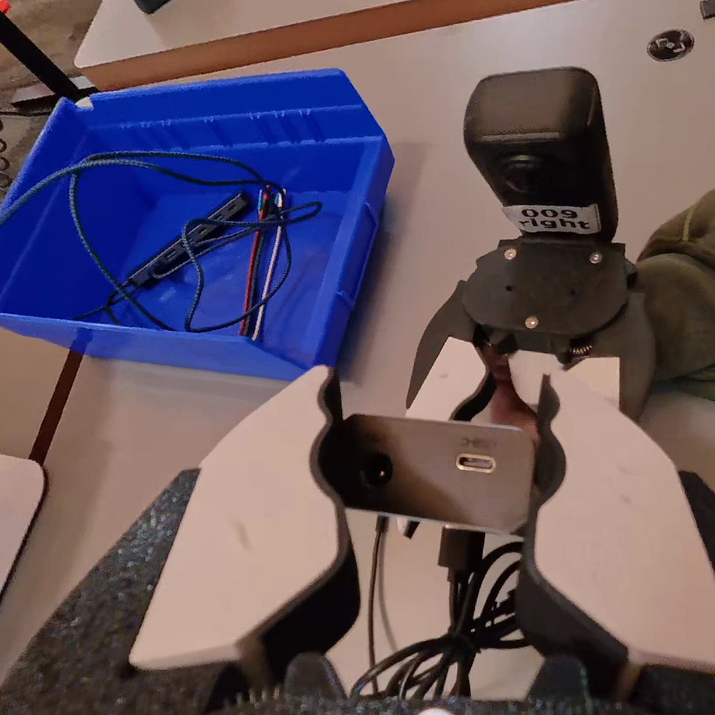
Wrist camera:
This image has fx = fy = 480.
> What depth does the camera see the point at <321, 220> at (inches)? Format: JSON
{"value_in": 18.1}
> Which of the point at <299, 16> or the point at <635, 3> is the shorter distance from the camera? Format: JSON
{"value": "point at <635, 3>"}
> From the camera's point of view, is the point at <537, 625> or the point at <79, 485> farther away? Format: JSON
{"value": "point at <79, 485>"}
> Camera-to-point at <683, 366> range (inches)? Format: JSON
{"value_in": 9.5}
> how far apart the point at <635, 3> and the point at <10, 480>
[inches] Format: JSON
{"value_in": 27.2}
